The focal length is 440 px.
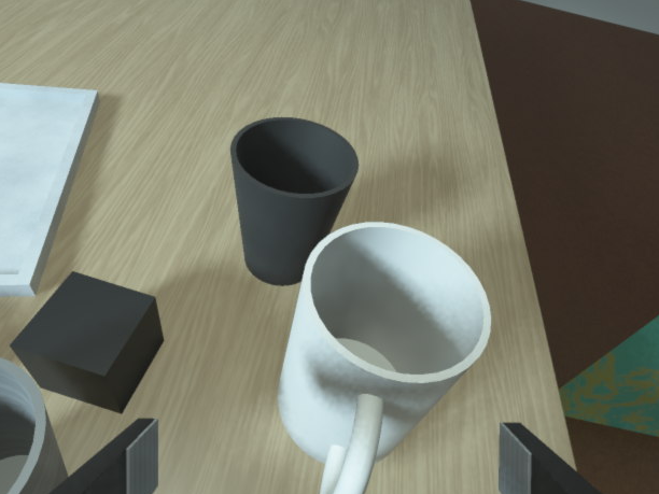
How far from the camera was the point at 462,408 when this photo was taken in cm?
25.9

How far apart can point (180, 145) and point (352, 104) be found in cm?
18.9

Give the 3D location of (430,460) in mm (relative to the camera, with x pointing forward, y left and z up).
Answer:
(236, -54, -115)

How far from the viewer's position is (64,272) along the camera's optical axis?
0.271m

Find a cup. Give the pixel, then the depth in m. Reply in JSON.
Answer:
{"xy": [284, 215], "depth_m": 0.232}

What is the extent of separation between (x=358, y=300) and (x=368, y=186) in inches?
6.39

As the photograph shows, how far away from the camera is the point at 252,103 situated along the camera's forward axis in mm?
432

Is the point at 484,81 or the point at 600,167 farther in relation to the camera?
the point at 600,167

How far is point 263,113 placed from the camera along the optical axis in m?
0.424

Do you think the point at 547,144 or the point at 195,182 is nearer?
the point at 195,182

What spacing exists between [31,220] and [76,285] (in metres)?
0.108

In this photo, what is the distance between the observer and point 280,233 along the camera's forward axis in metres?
0.245

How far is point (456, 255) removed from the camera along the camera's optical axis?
0.636ft

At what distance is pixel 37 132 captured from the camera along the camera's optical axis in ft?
1.131

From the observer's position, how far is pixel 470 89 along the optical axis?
538 mm

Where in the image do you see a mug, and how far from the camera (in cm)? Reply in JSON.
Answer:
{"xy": [387, 324], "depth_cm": 24.9}

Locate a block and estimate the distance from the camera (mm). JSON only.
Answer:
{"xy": [92, 341], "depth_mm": 199}

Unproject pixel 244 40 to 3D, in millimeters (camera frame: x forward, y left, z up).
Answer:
(518, 100, 244)

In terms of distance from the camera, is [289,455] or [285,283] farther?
[285,283]

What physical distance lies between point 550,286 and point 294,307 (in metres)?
1.622
